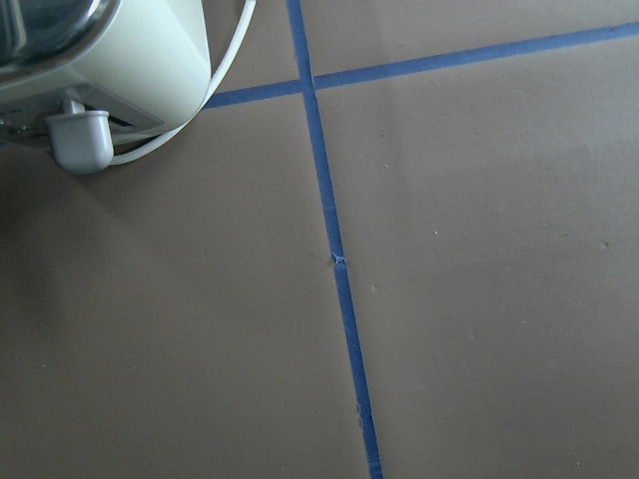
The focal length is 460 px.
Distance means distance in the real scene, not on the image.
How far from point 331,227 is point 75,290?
19.8cm

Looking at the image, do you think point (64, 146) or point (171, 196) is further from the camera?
point (171, 196)

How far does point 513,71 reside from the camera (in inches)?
13.60

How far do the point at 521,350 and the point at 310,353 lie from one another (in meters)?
0.16

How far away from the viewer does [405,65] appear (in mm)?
343

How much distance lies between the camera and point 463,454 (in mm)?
364

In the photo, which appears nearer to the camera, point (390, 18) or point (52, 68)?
point (52, 68)

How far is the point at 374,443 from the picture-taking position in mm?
362

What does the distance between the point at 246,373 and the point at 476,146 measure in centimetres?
24.5

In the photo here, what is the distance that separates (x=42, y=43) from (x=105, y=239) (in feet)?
0.66

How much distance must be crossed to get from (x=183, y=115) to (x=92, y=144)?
105 millimetres

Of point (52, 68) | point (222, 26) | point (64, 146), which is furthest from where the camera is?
point (222, 26)

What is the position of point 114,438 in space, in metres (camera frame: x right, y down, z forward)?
(-0.158, 0.151, 0.355)

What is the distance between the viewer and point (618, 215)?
35.5cm

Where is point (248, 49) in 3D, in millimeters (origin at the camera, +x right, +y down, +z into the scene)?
(-53, -141, 340)

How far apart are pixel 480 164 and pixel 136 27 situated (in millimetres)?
255

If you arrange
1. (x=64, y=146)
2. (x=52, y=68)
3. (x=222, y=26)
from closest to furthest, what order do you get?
(x=52, y=68) < (x=64, y=146) < (x=222, y=26)

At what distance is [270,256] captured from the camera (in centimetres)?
35.0

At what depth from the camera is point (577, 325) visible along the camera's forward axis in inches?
14.17

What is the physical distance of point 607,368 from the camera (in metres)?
0.36

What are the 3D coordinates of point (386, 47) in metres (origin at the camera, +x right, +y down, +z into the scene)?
(0.049, -0.144, 0.342)

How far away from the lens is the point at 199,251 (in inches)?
13.72

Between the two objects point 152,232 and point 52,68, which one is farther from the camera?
point 152,232
